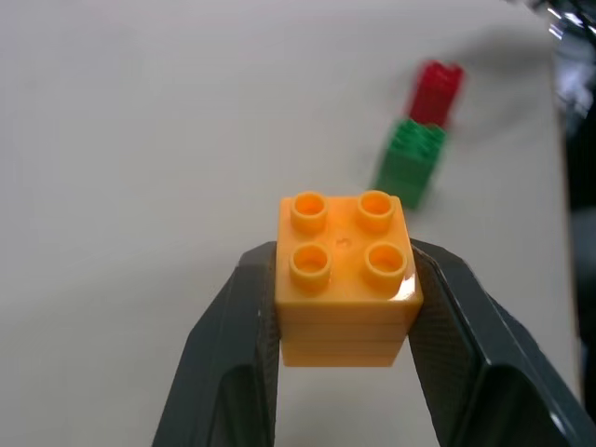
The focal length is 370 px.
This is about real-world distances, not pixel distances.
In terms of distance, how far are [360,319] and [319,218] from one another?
25mm

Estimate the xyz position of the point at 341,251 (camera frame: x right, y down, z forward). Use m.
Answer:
(0.010, 0.006, 0.085)

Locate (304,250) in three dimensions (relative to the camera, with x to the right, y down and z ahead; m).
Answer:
(0.002, 0.005, 0.080)

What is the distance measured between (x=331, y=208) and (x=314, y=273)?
2.2cm

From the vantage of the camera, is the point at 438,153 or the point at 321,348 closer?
the point at 321,348

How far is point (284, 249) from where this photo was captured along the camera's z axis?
0.087 metres

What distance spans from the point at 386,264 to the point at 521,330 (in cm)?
2.8

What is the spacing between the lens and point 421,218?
204mm

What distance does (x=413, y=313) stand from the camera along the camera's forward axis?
80 mm

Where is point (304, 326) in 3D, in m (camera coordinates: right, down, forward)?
(0.002, 0.023, 0.085)

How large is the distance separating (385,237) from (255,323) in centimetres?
3.8

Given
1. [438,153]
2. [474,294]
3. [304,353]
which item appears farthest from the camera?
[438,153]

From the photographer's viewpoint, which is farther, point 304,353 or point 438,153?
point 438,153

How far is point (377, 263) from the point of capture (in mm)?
81

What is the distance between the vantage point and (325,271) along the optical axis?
0.076m

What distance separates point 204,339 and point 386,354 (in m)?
0.051

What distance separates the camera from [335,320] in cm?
8.3

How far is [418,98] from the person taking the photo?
9.59 inches

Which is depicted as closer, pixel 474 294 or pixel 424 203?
pixel 474 294

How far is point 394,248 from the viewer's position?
7.9 centimetres

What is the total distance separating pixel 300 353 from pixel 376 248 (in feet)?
0.116

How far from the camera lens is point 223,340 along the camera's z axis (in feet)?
0.206

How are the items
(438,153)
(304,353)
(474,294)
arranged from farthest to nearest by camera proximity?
(438,153), (304,353), (474,294)
